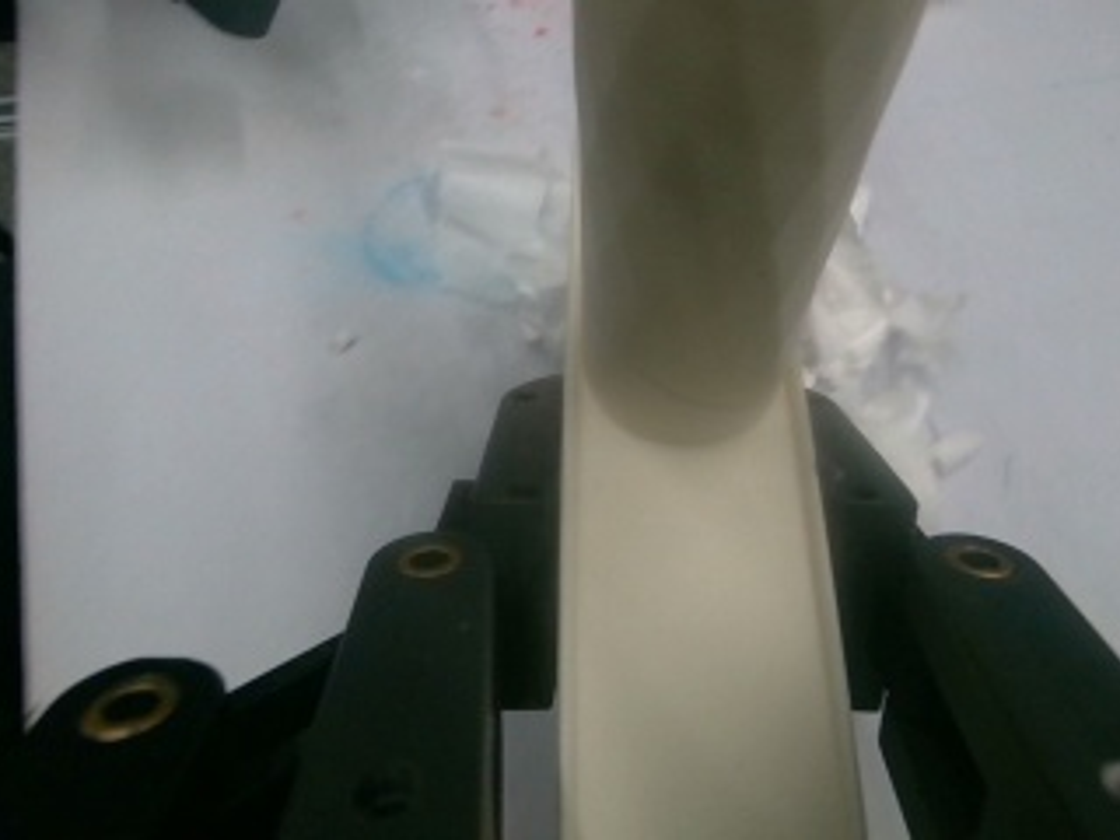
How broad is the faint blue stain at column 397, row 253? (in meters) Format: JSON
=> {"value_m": 0.019}
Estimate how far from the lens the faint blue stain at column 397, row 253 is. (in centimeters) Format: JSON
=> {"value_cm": 20.3}
